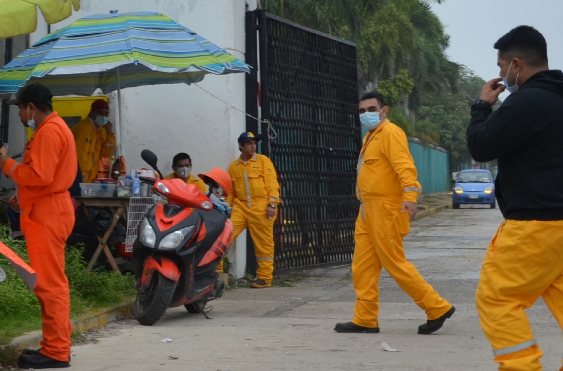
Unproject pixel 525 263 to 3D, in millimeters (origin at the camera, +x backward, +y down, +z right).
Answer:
(-4918, 375, 1169)

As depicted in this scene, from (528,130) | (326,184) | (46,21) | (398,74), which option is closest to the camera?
(528,130)

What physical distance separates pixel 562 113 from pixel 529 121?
0.57 feet

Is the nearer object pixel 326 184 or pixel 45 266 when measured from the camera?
pixel 45 266

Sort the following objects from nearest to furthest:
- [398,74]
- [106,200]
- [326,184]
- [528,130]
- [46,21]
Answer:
[528,130]
[46,21]
[106,200]
[326,184]
[398,74]

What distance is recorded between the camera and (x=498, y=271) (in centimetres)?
499

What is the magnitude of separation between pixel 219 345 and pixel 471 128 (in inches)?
125

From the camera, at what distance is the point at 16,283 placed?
29.0ft

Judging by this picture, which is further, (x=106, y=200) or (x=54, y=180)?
(x=106, y=200)

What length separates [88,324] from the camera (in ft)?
27.4

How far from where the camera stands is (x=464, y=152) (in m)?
70.7

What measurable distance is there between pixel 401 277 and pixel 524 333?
3119 millimetres

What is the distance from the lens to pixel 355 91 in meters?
14.6

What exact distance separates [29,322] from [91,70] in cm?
249

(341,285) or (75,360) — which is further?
(341,285)

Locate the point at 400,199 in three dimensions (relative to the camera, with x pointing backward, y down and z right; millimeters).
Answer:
(-8146, 110, 940)

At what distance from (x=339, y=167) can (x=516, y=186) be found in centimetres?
895

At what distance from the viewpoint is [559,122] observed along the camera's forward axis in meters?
5.01

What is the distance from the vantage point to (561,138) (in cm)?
501

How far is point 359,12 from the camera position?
33.7m

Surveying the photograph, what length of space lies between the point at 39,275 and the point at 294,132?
6529 mm

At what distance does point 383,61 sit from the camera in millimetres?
46492

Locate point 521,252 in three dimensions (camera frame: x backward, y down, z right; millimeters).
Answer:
(-4924, 321, 1149)
